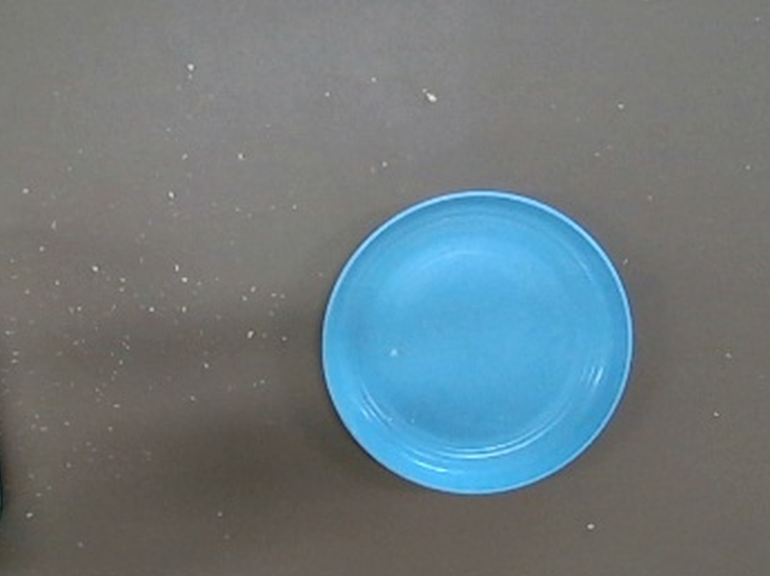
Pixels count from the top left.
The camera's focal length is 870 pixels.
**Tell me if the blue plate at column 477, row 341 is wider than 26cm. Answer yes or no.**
no

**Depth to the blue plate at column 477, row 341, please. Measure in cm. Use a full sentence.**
The blue plate at column 477, row 341 appears at a camera distance of 56.7cm.

